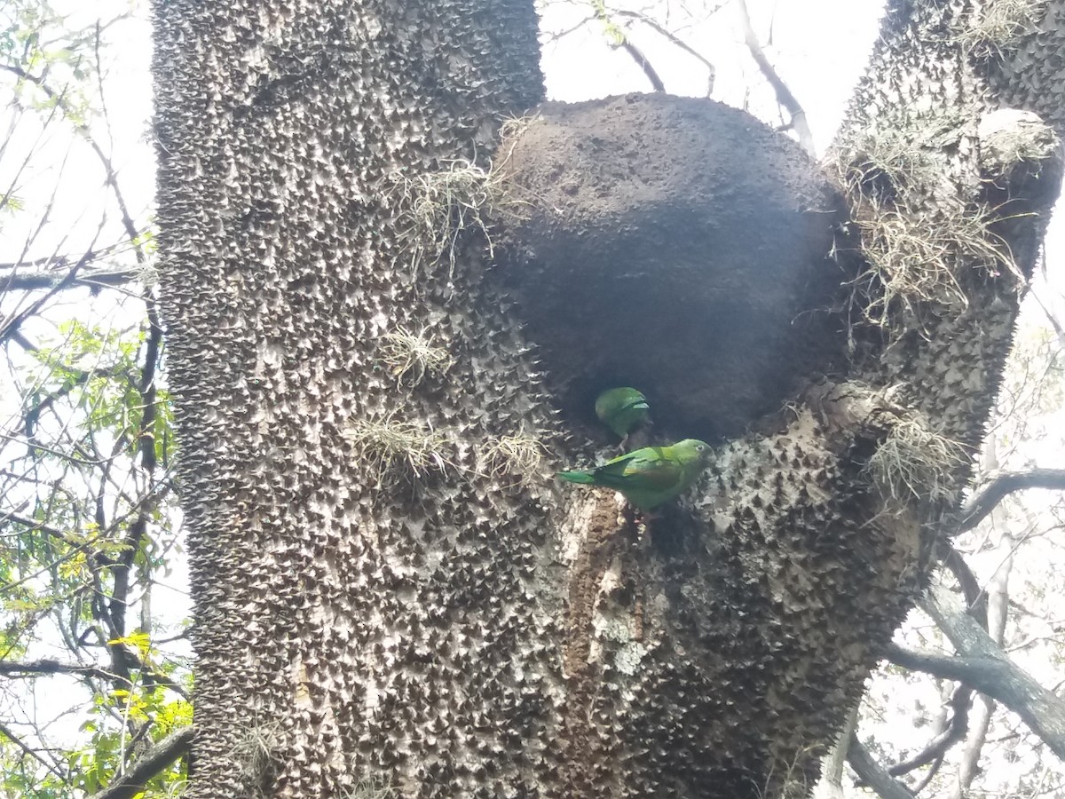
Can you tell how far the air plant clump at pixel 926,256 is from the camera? 1.26 m
